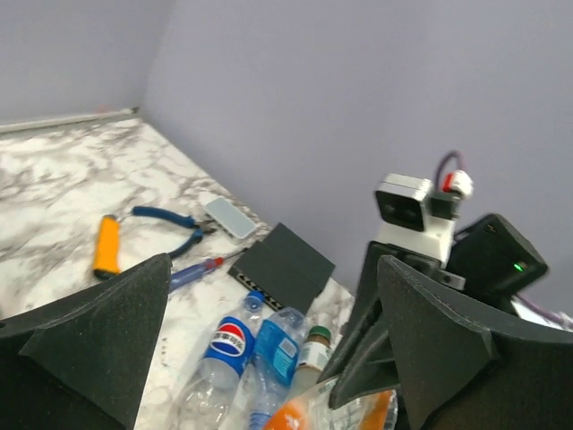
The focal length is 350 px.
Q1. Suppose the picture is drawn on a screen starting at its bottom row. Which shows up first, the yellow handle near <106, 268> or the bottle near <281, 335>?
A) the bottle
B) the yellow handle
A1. A

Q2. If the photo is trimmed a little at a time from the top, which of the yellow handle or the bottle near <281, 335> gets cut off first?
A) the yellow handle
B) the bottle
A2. A

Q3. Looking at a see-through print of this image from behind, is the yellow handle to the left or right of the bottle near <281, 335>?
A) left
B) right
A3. B

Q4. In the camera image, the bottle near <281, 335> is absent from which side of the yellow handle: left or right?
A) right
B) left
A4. B

